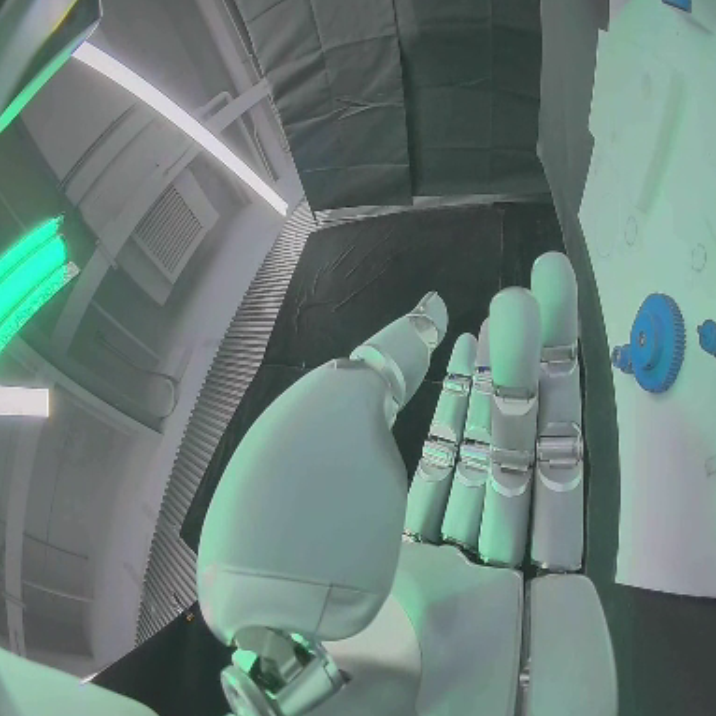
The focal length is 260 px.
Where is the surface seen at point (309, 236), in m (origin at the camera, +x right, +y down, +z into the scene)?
(-0.307, -0.604, 1.515)

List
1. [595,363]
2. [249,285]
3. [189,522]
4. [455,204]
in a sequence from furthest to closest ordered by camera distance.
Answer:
[249,285] > [455,204] > [189,522] > [595,363]

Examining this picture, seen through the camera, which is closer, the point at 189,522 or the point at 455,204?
the point at 189,522

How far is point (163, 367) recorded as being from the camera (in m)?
1.432

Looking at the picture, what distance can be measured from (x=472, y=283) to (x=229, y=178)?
7.360ft

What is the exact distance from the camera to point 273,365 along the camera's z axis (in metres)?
1.088

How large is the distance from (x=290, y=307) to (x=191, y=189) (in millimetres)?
1325

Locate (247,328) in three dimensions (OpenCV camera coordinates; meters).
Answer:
(-0.601, -0.139, 1.325)

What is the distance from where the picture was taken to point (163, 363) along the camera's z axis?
1441 mm

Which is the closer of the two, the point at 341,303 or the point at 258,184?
the point at 341,303

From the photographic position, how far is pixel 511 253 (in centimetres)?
85.0

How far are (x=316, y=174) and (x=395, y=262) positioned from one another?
0.644 m

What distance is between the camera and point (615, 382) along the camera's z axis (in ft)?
0.535

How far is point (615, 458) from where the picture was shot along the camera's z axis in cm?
15.3

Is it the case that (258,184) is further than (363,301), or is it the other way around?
(258,184)

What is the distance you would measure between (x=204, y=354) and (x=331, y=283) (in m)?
0.860

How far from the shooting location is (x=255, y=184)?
1.569 meters

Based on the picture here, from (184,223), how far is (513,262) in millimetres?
2062

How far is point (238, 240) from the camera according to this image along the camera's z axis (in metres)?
1.889

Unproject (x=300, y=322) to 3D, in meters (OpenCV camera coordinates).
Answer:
(-0.264, -0.132, 1.148)

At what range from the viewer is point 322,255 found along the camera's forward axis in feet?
4.413

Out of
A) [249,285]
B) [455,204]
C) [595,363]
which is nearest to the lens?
[595,363]

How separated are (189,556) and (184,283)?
4.869 feet
